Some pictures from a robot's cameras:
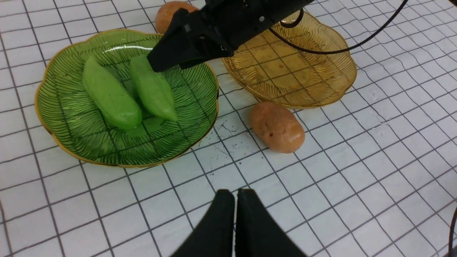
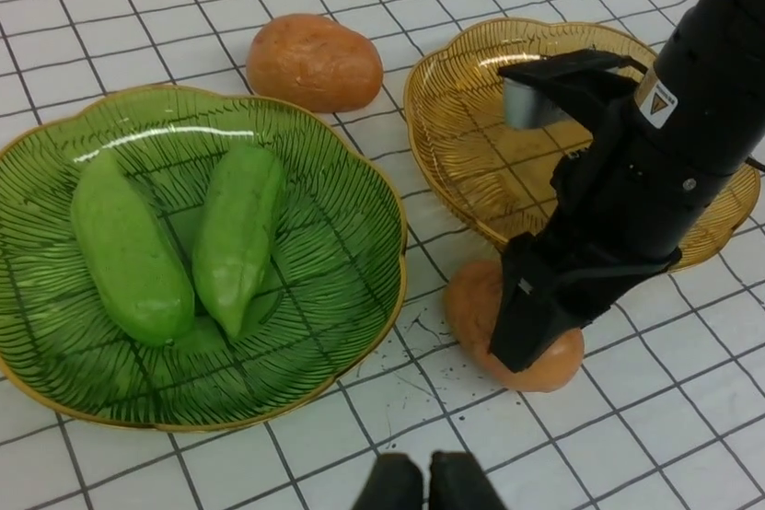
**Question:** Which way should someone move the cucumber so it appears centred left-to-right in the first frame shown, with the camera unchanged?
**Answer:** Right.

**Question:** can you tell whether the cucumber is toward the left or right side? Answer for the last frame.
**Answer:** Left.

